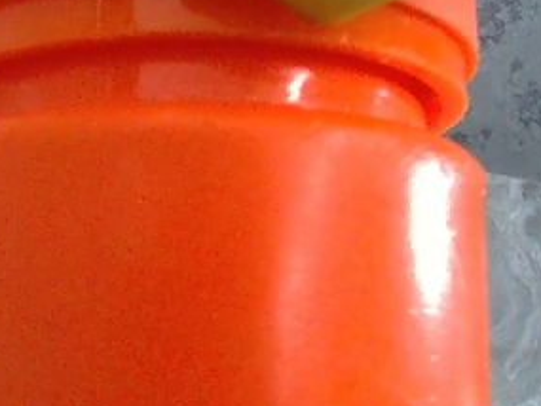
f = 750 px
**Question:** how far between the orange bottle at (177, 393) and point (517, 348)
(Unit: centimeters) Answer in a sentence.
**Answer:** As the crow flies, the orange bottle at (177, 393) to point (517, 348) is 47.6 centimeters.

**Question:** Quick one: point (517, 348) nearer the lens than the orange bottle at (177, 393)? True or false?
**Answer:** false

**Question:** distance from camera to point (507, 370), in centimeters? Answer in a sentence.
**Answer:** The camera is separated from point (507, 370) by 47.0 centimeters.

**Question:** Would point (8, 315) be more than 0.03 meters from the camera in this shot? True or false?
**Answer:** true

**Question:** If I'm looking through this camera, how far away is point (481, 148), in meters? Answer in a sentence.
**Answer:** Point (481, 148) is at a depth of 0.719 meters.

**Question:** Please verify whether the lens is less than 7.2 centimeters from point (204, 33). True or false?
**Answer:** true

